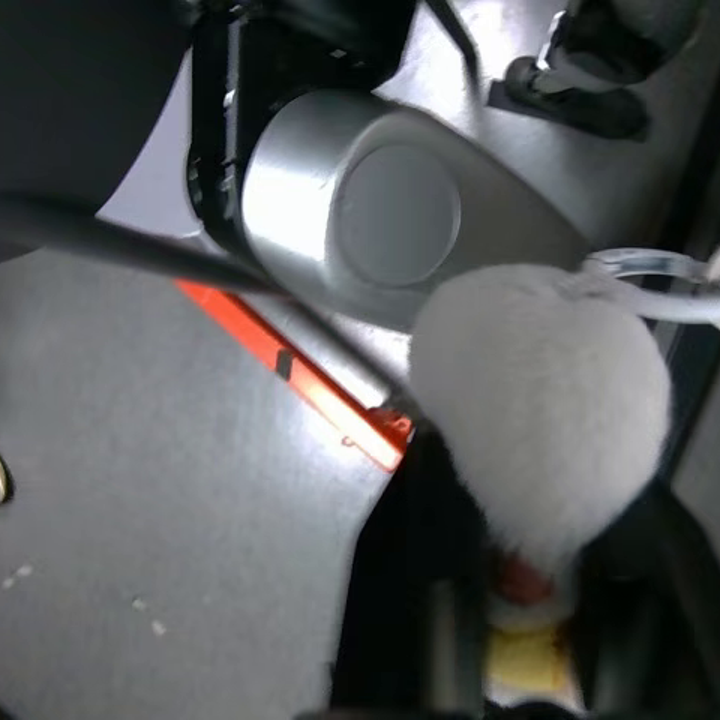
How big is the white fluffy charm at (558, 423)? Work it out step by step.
Real size ≈ 3.5 cm
Edges: (421, 313), (641, 489)
Apparent size = √((641 − 421)² + (489 − 313)²) = 282 px
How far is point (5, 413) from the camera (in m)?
1.02
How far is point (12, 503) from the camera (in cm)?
104.6
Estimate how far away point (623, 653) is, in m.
0.07
